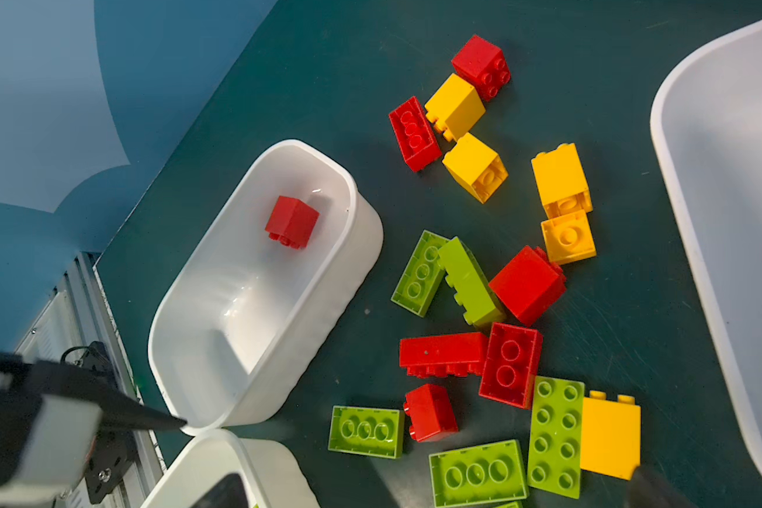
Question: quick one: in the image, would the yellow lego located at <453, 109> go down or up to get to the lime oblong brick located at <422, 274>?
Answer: down

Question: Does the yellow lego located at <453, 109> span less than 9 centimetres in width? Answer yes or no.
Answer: yes

